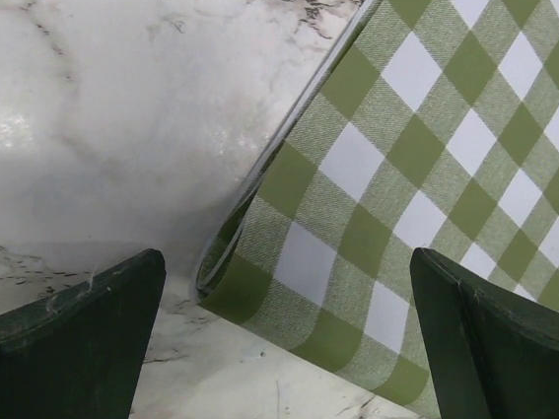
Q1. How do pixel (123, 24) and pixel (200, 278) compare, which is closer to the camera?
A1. Pixel (123, 24).

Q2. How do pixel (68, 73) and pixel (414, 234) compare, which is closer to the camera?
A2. Pixel (68, 73).

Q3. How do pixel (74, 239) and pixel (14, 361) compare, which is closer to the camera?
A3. Pixel (14, 361).

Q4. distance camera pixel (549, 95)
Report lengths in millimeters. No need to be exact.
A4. 216 millimeters.

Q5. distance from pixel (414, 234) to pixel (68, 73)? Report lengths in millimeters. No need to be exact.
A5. 152 millimeters.

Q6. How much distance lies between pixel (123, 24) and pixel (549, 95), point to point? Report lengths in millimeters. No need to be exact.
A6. 208 millimeters.

